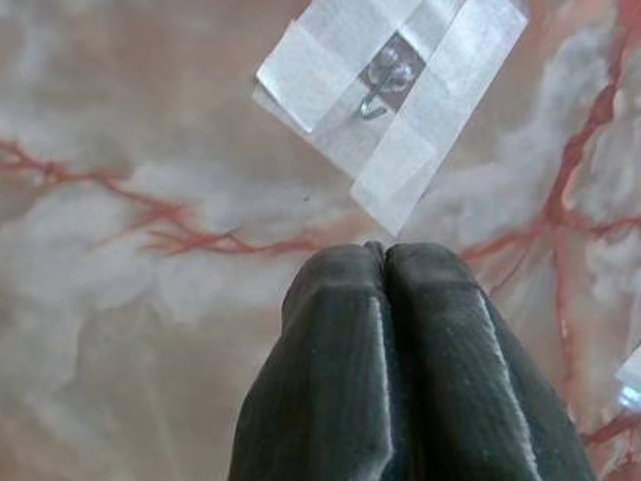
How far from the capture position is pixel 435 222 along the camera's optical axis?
0.909 ft

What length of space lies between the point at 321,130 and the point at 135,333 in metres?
0.11

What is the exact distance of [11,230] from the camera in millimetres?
205

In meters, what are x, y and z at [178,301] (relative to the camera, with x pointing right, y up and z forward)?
(-0.058, -0.024, 0.239)

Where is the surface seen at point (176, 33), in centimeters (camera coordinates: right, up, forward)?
(-5.0, 7.1, 20.3)

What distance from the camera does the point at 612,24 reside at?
10.86 inches

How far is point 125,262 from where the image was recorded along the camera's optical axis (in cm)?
22.5

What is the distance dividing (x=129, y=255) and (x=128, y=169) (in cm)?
3.3

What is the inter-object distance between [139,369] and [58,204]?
77mm

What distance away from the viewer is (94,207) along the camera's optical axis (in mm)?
213

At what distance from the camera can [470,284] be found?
77 mm

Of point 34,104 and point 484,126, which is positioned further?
point 484,126

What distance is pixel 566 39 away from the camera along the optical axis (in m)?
0.27

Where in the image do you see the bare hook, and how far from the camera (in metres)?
(388, 79), 0.242 metres

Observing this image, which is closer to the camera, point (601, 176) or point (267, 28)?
point (267, 28)

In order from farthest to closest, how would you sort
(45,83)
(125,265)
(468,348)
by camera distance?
(125,265)
(45,83)
(468,348)

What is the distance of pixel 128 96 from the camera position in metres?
0.20

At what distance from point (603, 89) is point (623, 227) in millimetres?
87
